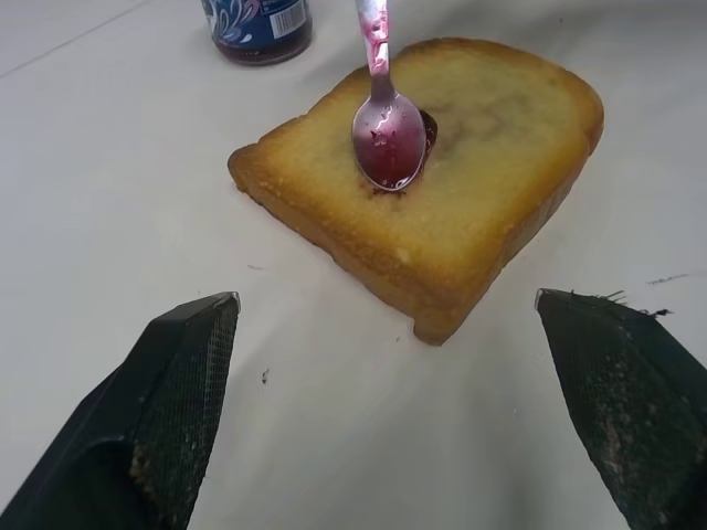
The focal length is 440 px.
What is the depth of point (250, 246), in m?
0.17
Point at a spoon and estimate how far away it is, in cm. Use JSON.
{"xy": [389, 137], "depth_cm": 15.0}
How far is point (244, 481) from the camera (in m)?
0.12
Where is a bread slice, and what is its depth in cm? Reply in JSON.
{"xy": [519, 120], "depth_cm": 17.0}
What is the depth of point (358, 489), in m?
0.12
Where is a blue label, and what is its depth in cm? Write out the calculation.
Pixel: (246, 24)
Endpoints: (210, 24), (303, 24)
Size in the image = 303 - 210 = 93 px
True size ≈ 4.8 cm
Depth = focal length × true size / size in the image = 440 × 4.8 / 93 = 22.7 cm
